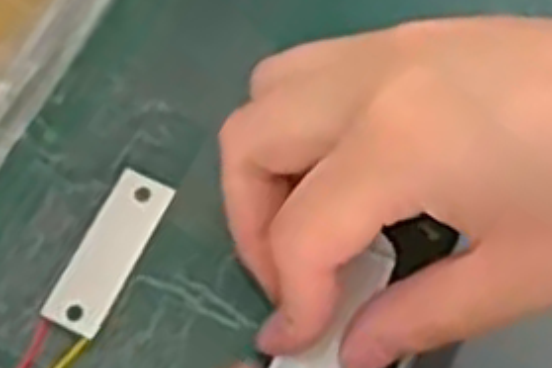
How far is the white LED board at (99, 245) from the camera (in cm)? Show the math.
Endpoints: (149, 177), (63, 330)
Physical span ≈ 4.8 cm
Apparent span = √((149 - 63)² + (330 - 177)²) = 176 px
Focal length ≈ 1180 px
Distance from the camera = focal length · physical span / apparent span = 1180 · 4.8 / 176 = 32.2 cm
